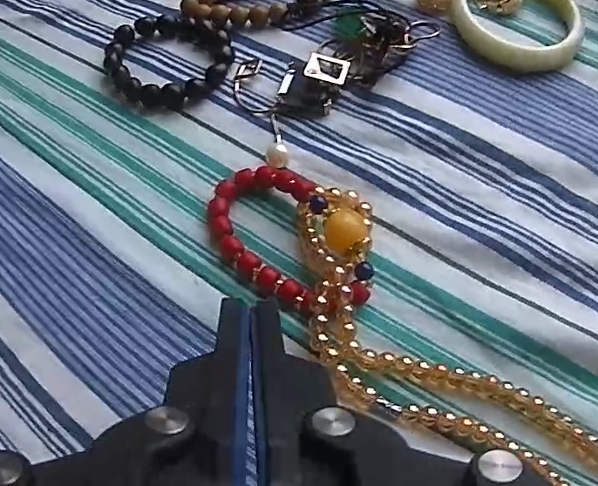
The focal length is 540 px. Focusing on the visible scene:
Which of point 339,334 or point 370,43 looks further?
point 370,43

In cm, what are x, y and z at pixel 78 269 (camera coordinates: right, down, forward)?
(-9.7, 1.4, 22.5)

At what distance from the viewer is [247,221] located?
228 millimetres

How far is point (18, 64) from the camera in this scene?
29.0 cm

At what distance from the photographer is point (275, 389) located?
0.094 m

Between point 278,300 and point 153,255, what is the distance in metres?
0.058

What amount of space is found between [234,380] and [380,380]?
109 mm

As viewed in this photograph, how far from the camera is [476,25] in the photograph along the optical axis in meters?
0.246

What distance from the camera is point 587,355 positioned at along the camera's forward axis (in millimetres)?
187

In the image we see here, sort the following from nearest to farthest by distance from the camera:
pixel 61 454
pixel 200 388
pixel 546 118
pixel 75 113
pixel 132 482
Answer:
pixel 132 482 < pixel 200 388 < pixel 61 454 < pixel 546 118 < pixel 75 113

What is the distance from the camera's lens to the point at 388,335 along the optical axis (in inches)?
7.90

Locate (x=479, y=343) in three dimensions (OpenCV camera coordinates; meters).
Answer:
(0.069, 0.040, 0.196)

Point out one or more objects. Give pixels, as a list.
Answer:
- red bead bracelet (254, 231)
- gold bead necklace (472, 396)
- black bead bracelet (166, 65)
- pale jade bangle (515, 30)
- brown bead bracelet (254, 0)

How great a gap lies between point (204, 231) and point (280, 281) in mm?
42

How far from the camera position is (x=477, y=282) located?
206 mm

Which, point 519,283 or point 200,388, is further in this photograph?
point 519,283

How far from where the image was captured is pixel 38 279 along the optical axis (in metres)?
0.224

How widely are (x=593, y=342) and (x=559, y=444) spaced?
0.042 meters
